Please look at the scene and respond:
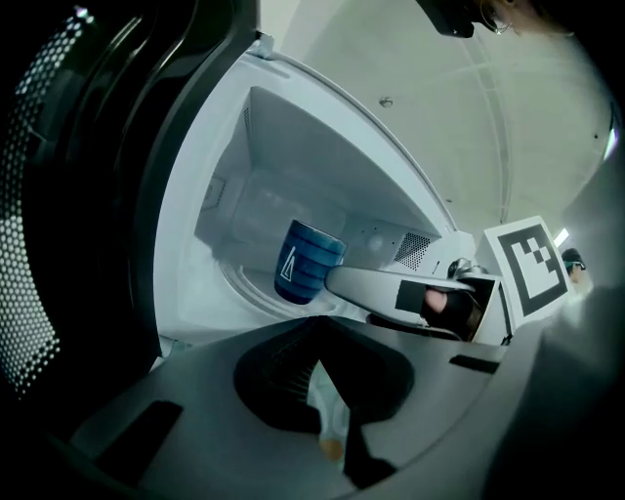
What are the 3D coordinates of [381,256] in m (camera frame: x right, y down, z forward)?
(0.134, 0.020, 0.275)

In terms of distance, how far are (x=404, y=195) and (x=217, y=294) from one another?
0.22 m

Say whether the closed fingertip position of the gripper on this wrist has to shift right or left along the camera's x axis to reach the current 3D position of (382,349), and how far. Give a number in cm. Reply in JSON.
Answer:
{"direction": "right", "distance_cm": 2.4}

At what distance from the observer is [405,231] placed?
0.24 m

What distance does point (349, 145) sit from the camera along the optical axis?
9.9 centimetres

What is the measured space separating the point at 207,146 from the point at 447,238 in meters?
0.31

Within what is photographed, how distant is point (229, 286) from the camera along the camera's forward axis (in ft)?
0.51

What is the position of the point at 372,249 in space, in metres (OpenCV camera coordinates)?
(0.125, 0.007, 0.299)

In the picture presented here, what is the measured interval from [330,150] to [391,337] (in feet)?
0.48

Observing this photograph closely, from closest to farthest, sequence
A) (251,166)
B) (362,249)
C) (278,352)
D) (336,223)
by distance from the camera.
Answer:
(278,352) → (251,166) → (362,249) → (336,223)

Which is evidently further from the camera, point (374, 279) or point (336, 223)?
point (336, 223)

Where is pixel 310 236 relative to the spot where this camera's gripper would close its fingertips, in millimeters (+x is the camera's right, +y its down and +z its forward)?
(-11, -63, 42)

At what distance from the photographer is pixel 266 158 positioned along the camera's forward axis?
22.6 centimetres

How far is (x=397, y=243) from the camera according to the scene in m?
0.25

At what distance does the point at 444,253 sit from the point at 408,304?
0.20 m

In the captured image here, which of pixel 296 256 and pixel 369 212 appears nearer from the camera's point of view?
pixel 296 256

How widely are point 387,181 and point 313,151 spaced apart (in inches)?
3.09

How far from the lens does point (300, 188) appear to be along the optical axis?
0.34 m

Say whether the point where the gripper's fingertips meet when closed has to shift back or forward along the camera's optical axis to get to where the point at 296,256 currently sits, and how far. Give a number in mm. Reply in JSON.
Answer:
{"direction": "forward", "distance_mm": 49}

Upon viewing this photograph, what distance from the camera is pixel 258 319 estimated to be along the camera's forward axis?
13.7cm

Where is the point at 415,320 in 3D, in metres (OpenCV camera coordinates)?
(0.063, 0.046, 0.074)

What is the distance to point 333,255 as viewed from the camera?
163mm

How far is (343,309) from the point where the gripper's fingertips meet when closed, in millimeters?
129

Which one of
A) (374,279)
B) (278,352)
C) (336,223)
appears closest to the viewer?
(278,352)

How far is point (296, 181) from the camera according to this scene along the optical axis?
312mm

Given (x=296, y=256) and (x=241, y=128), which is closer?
(x=241, y=128)

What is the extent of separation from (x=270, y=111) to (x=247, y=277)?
18.0 cm
